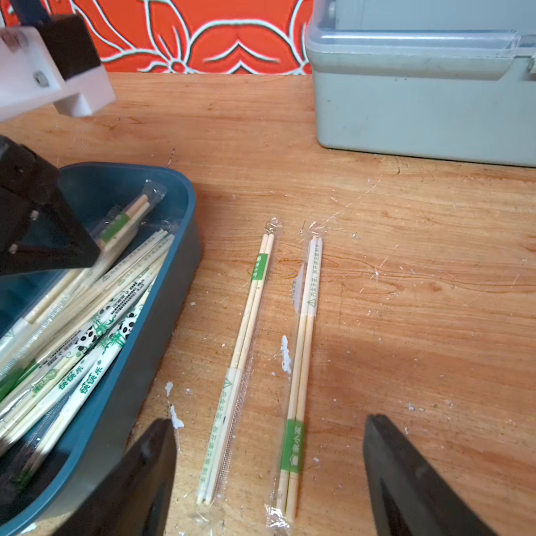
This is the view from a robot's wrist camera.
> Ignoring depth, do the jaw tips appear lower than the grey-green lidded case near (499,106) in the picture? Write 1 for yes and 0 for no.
1
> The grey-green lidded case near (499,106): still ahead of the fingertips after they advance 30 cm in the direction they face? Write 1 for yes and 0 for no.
0
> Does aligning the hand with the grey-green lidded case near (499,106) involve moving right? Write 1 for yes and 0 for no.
1
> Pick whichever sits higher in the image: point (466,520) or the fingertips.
the fingertips
